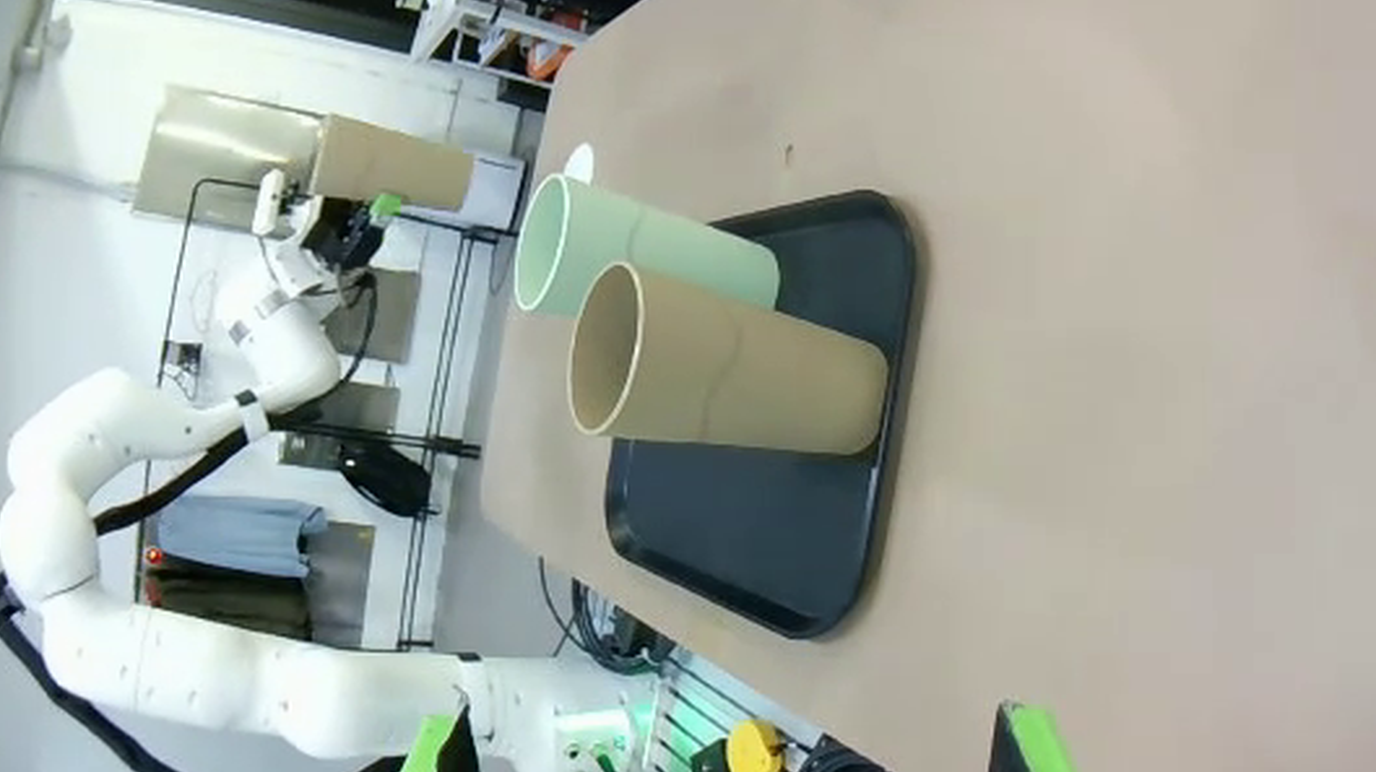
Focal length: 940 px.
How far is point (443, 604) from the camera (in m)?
4.34
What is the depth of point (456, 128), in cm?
399.6
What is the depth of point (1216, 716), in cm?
32.0
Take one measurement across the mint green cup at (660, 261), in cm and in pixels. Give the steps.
Real size ≈ 17.0 cm
Edge pixels: (522, 239), (778, 281)
Size in pixels = √((778 − 522)² + (281 − 239)²) = 259 px
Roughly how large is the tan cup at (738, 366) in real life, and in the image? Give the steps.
Real size ≈ 16.8 cm
Edge pixels: (574, 343), (886, 388)
Size in pixels = √((886 − 574)² + (388 − 343)²) = 315 px
